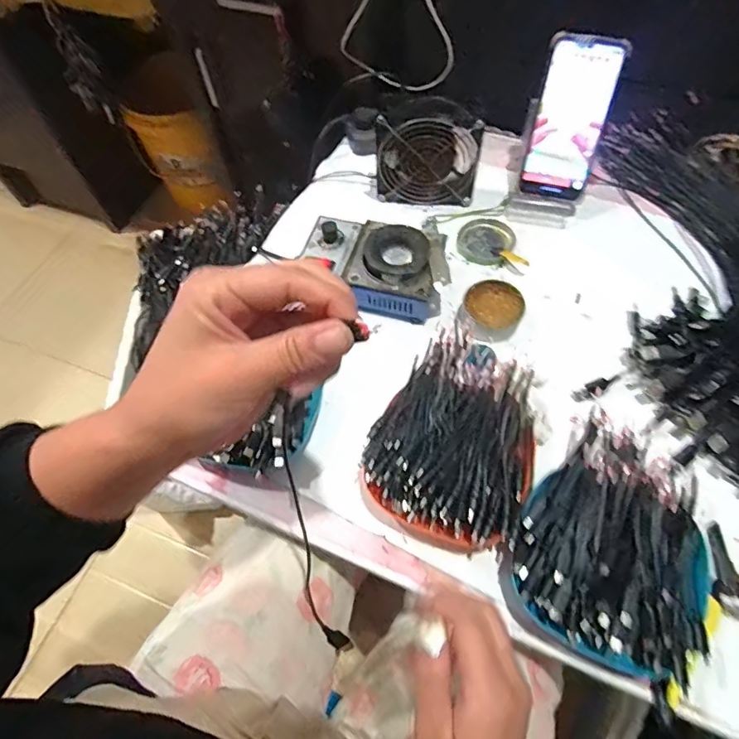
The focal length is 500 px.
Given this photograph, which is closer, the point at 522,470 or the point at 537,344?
the point at 522,470

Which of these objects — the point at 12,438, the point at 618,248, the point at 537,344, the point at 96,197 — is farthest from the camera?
the point at 96,197

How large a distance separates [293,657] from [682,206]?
0.653m

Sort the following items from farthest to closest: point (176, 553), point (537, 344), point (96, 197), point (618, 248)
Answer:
1. point (96, 197)
2. point (176, 553)
3. point (618, 248)
4. point (537, 344)

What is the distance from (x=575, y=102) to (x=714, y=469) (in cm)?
40.6

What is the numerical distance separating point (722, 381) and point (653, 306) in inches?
4.34

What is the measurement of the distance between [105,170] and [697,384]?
4.765ft

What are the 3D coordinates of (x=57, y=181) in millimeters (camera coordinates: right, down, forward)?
(-841, -508, 1354)

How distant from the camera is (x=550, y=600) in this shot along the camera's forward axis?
0.368 metres

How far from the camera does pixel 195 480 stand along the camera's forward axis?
18.14 inches

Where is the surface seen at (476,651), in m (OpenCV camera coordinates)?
(0.063, 0.165, 0.293)

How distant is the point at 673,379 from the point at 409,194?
1.165 feet

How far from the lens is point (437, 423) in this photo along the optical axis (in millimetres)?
427

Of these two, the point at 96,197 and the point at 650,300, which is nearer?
the point at 650,300

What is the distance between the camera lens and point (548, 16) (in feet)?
1.942

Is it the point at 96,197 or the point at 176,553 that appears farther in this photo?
the point at 96,197

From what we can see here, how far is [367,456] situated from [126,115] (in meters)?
1.065

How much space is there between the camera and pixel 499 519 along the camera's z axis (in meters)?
0.398

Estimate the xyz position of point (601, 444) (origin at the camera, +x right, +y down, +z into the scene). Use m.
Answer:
(0.189, 0.061, 0.411)

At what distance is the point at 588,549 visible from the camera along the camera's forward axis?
0.380 metres

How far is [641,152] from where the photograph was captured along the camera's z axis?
2.055 feet

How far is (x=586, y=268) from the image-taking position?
567mm

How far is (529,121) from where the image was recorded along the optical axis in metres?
0.585
